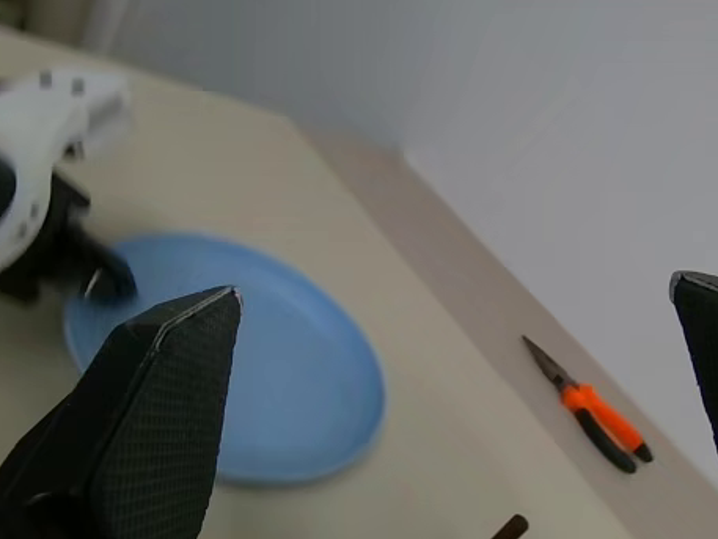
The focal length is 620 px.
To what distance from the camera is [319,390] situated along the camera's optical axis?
0.395 meters

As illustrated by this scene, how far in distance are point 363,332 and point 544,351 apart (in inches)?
10.47

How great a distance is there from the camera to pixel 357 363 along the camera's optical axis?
0.433 metres

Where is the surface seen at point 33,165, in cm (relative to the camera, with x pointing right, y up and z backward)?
(-13.2, 4.2, -25.9)

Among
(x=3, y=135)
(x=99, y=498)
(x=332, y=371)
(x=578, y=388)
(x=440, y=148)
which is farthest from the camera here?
(x=440, y=148)

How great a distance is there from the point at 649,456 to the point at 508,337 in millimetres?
170

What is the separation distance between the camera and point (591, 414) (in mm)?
555

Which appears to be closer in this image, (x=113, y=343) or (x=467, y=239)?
(x=113, y=343)

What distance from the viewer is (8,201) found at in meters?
0.249

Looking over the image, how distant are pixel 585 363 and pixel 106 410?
668mm

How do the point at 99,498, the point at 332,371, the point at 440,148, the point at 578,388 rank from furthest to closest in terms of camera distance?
1. the point at 440,148
2. the point at 578,388
3. the point at 332,371
4. the point at 99,498

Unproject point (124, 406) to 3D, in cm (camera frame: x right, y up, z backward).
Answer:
(-2.4, -1.4, -6.6)

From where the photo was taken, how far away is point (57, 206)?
29.0cm

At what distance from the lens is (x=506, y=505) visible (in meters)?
0.408

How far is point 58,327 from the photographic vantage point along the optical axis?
0.328 meters

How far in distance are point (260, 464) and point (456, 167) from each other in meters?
0.593

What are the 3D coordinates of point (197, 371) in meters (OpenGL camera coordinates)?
(-0.021, -0.014, -0.084)

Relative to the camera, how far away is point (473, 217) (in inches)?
32.18

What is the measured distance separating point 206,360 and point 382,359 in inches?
15.35

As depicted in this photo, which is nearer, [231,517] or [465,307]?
[231,517]

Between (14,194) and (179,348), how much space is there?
8.29 inches

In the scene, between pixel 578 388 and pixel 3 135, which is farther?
pixel 578 388

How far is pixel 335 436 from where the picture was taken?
37.1cm
